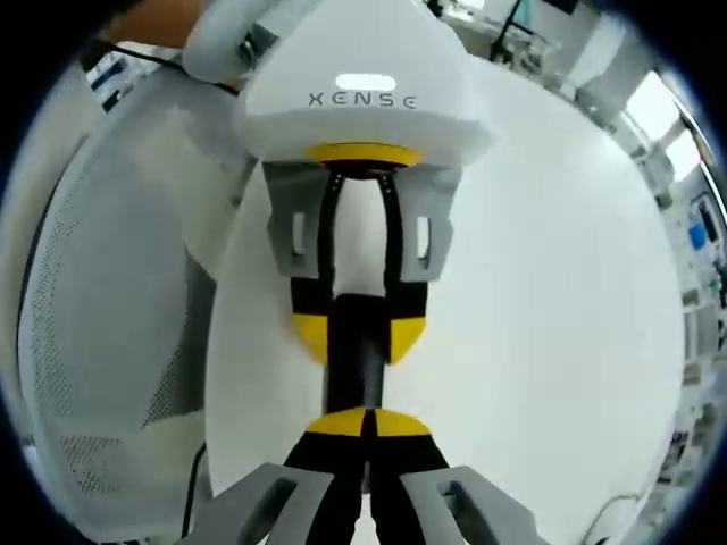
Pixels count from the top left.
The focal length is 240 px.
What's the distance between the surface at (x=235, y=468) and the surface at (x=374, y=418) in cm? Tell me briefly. Around 14.9cm.
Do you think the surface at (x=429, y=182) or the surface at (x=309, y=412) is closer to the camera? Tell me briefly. The surface at (x=429, y=182), it seems.
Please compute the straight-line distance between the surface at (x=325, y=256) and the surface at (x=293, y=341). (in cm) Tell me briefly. Looks like 7.8cm.
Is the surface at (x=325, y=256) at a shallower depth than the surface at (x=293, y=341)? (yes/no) yes
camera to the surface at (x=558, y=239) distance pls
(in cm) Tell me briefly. Depth: 20.7cm.
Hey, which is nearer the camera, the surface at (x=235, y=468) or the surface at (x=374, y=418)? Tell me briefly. The surface at (x=374, y=418) is nearer the lens.
